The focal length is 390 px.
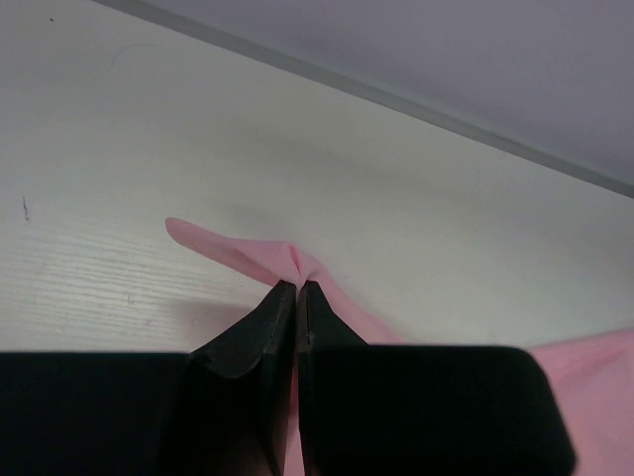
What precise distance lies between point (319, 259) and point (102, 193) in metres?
0.166

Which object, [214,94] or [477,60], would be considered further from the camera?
[477,60]

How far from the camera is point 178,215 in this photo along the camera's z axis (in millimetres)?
284

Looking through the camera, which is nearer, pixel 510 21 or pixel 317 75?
pixel 510 21

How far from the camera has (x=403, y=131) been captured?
392 mm

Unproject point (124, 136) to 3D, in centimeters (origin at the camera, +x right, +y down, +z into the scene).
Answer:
(-14.2, -8.1, 28.9)

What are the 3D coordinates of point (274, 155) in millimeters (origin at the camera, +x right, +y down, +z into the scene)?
(-32, -75, 329)

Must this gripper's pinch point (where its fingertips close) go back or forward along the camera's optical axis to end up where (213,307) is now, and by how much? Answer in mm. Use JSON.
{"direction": "forward", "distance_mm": 123}

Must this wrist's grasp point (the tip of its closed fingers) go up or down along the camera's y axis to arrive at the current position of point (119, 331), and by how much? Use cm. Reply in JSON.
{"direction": "down", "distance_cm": 3.9}

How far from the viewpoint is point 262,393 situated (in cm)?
5.5

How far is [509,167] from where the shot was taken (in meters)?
0.431

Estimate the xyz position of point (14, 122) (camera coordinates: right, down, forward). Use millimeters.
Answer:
(-207, -84, 265)

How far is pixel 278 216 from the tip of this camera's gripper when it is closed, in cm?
16.9

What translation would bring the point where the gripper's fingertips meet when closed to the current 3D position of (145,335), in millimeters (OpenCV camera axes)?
(-104, 43, 102)

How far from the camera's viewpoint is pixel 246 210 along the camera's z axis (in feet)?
0.996

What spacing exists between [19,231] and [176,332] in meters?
0.119

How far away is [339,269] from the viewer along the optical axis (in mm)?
316

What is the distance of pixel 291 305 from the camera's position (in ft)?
0.375

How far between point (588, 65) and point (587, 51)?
0.063ft

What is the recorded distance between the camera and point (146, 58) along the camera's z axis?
316 millimetres

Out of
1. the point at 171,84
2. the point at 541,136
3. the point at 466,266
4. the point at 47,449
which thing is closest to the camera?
the point at 47,449

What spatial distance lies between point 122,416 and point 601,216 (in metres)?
0.565

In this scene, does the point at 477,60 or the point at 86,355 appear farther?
the point at 477,60

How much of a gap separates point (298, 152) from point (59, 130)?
180 mm

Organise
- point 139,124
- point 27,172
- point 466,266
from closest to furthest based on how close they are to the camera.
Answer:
1. point 27,172
2. point 139,124
3. point 466,266

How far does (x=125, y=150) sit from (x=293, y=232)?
0.461ft

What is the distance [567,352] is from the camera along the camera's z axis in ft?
1.215
